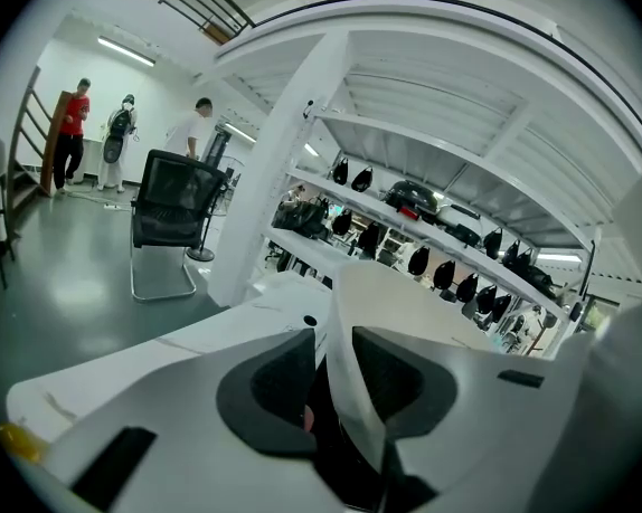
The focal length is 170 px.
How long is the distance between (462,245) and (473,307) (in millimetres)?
1080

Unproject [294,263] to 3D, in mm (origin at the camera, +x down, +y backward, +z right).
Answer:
(73, -1809, -283)

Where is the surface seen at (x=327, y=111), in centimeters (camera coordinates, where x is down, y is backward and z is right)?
(-92.8, -87.0, 2.8)

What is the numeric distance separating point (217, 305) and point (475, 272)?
6.749 ft

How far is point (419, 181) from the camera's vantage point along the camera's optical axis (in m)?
1.176

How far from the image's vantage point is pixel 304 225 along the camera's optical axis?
4.625ft

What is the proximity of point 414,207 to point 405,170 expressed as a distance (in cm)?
68.8

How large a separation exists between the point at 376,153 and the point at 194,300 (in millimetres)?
1827

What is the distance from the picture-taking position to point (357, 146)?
1.176 metres

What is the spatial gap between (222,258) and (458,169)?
5.611ft

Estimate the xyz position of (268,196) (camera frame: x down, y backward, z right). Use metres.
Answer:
(-0.410, -1.092, -0.358)

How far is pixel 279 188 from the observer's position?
108.7 cm

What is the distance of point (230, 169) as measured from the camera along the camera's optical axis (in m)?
5.416

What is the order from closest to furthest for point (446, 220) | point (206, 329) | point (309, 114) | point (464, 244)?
point (206, 329)
point (464, 244)
point (446, 220)
point (309, 114)

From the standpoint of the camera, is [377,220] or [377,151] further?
[377,220]

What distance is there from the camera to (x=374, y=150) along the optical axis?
1105 millimetres

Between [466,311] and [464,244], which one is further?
[466,311]

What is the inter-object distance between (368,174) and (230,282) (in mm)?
1465

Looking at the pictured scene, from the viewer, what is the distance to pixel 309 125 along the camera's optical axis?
3.171ft

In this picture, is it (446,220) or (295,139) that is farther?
(295,139)

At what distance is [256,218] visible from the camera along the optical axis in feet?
3.641

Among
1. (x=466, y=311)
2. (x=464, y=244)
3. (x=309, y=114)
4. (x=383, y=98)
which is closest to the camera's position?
(x=464, y=244)

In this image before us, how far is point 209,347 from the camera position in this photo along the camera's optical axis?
0.221 meters
